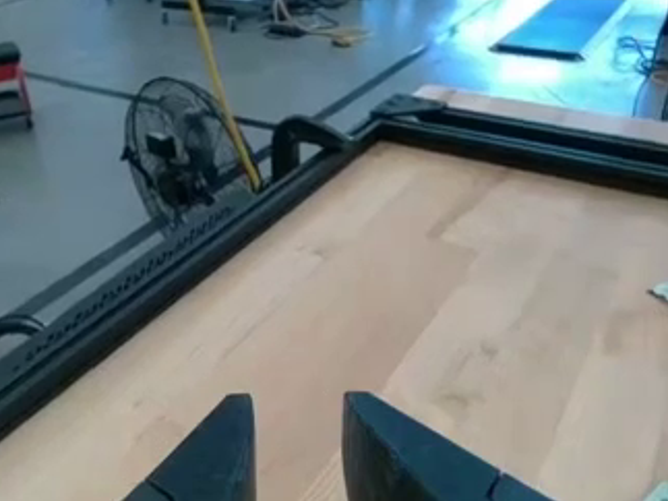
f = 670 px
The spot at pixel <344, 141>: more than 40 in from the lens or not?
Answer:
no
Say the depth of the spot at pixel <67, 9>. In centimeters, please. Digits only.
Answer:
490
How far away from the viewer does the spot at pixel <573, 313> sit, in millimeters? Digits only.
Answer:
470
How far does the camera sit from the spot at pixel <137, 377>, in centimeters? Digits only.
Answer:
40
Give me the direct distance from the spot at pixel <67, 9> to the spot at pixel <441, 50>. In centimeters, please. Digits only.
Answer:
286
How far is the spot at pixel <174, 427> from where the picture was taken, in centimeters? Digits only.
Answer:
36
